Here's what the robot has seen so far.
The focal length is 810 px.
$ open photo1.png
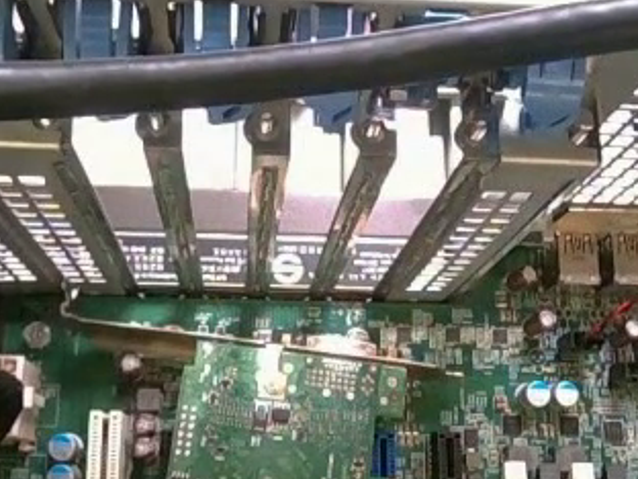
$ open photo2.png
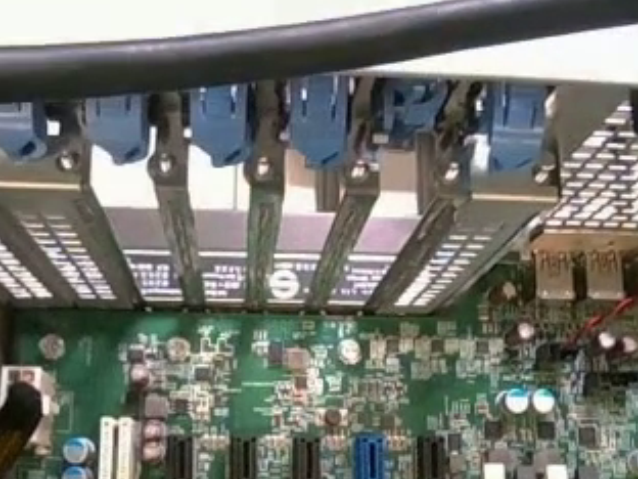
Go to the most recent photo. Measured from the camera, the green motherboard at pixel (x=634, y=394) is twenty-eight centimetres away.
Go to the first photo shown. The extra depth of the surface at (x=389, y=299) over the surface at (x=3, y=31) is twelve centimetres.
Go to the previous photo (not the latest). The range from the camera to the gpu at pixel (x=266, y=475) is twenty-three centimetres.
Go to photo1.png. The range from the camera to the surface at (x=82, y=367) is twenty-four centimetres.
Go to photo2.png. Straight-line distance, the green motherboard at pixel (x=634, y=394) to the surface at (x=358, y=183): sixteen centimetres.
